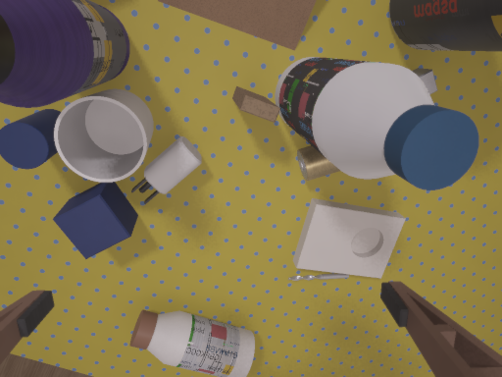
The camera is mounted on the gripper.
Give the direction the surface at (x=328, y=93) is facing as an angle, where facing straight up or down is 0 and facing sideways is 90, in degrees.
89 deg
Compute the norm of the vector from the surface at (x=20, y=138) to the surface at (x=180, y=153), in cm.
9.6 cm
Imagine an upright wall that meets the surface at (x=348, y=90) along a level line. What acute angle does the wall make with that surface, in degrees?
26 deg
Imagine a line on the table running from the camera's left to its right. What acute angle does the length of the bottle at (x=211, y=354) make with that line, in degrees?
26 deg
